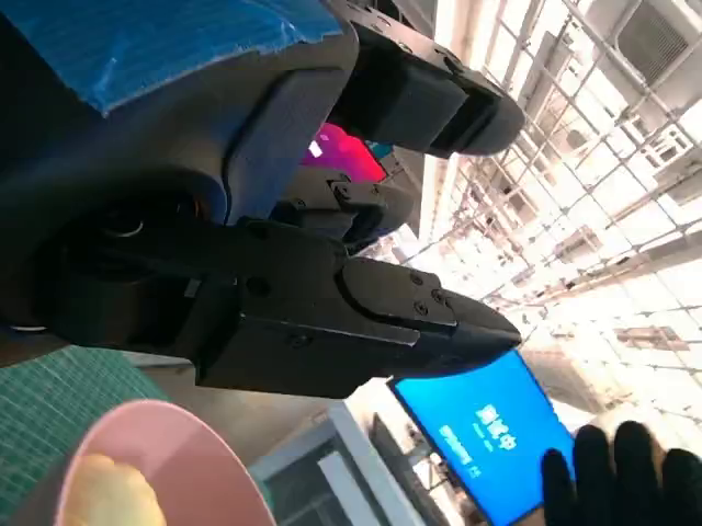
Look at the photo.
**Question:** If I'm looking through this camera, how far away is pixel <491, 457> in cm? Leave out the unit.
**Answer:** 113.0

**Question:** In this picture, how far from the camera is pixel <500, 422> in cm? Leave out the unit.
**Answer:** 114.0

**Question:** Pixel <454, 454> is how far from the camera in cm? Leave out the unit.
**Answer:** 113.5

**Question:** Check whether pixel <438, 437> lies at a greater depth than pixel <177, 446>.
**Answer:** yes

**Question:** Work out how far pixel <380, 470> is from the camera's viewpoint. (Unit: cm) Leave out the unit.
**Answer:** 100.8

**Question:** From where this photo was taken, how far away is pixel <498, 404> in cm? Leave out the unit.
**Answer:** 114.6

